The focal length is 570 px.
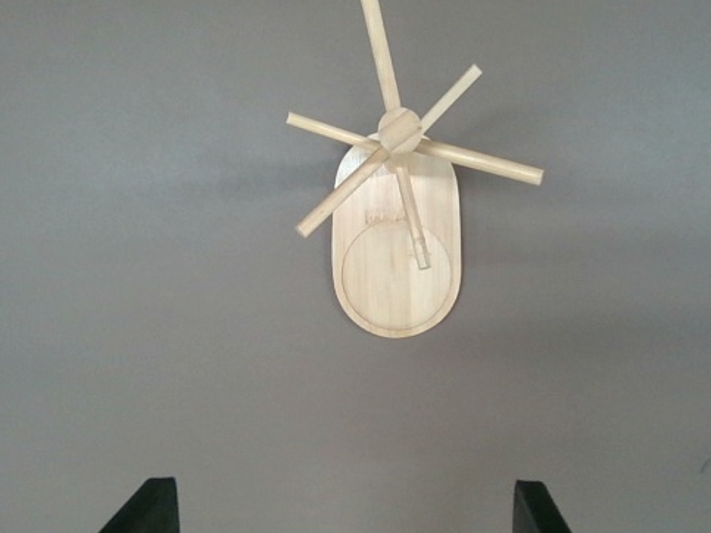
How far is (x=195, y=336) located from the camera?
64.9cm

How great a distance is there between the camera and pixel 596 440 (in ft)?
2.075

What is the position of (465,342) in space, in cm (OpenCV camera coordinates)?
(12.3, 8.5, 62.9)

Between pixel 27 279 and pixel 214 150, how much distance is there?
25.8 cm

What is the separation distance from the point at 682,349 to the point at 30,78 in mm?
765

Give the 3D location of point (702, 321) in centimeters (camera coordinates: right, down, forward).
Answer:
(38.5, 6.1, 60.9)

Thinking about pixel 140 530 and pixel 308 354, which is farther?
pixel 308 354

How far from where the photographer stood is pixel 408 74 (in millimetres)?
601

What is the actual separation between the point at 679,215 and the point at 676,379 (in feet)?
0.600

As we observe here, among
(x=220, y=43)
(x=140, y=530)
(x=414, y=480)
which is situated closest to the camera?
(x=140, y=530)

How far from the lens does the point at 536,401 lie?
632 millimetres

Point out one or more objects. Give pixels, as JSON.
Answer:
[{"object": "rack", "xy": [399, 211]}]

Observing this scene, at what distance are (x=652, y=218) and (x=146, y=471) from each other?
644 millimetres

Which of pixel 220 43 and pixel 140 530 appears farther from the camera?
pixel 220 43

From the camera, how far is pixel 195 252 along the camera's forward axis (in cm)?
63.7

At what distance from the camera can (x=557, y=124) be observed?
59.7cm

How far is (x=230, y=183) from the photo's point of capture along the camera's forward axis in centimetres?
62.7

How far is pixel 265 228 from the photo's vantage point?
2.065 feet
